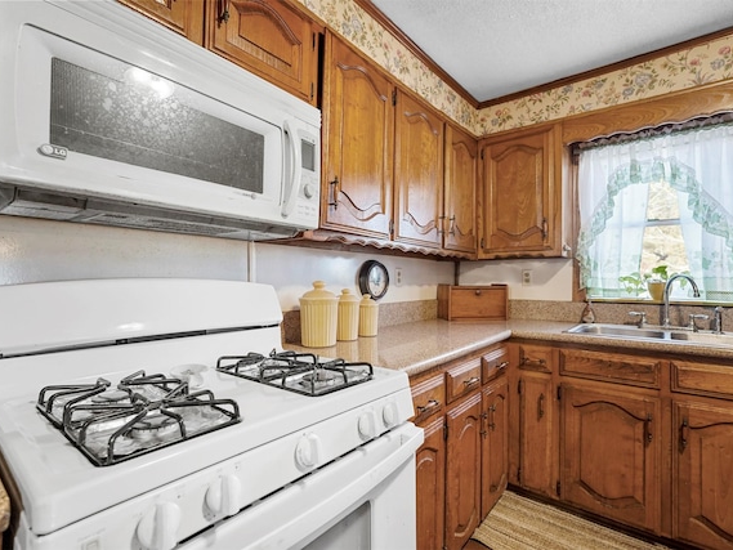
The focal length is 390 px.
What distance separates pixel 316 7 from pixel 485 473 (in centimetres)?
206

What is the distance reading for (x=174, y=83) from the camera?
0.95 meters

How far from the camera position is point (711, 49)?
6.43ft

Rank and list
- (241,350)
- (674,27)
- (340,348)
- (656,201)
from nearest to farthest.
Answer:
(241,350) < (340,348) < (674,27) < (656,201)

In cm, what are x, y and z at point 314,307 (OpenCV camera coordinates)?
(-20, 12, 152)

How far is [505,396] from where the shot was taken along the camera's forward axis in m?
2.04

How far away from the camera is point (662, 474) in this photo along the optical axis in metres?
1.68

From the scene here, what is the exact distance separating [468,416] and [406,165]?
1175 mm

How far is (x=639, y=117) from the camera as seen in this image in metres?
2.15

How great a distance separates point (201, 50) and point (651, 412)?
7.07 ft

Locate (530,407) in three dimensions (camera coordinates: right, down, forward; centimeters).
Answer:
(85, 69, 202)

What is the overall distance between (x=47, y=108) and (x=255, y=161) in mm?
471

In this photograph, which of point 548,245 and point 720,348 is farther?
point 548,245

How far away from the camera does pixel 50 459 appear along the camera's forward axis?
0.58 m

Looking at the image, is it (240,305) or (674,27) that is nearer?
(240,305)

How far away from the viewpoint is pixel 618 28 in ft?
6.25

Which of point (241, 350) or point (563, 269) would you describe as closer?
point (241, 350)

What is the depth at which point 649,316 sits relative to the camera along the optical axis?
2.20 m

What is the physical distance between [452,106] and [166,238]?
1873mm

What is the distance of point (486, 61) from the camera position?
2199 millimetres

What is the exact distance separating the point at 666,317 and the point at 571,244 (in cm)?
66

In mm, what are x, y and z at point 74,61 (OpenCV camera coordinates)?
(-583, -427, 799)

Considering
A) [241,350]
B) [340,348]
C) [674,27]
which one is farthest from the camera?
[674,27]
